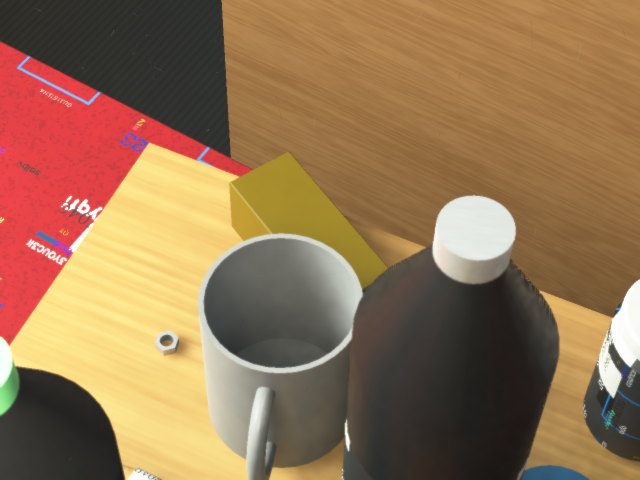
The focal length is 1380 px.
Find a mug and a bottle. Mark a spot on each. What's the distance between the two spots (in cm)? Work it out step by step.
Mug: at (278, 327), depth ≈ 83.8 cm
Bottle: at (450, 358), depth ≈ 54.5 cm
Gap across the image ≈ 7.7 cm
Depth gap = 83.8 − 54.5 = 29.3 cm
Straight-line distance = √(gap across the image² + depth gap²) = √(7.7² + 29.3²) = 30.3 cm
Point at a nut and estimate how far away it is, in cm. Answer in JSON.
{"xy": [163, 338], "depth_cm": 84.8}
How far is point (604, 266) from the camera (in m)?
1.29
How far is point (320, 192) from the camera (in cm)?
85.8
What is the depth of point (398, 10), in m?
1.19
